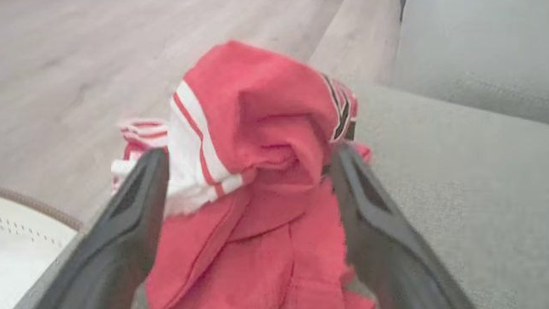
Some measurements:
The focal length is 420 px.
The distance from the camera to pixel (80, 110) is 97.3 cm.
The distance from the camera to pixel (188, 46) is 132.8 cm.
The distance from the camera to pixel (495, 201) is 31.3 cm.
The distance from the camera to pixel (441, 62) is 66.3 cm.
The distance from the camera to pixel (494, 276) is 25.8 cm.
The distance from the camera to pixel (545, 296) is 25.1 cm.
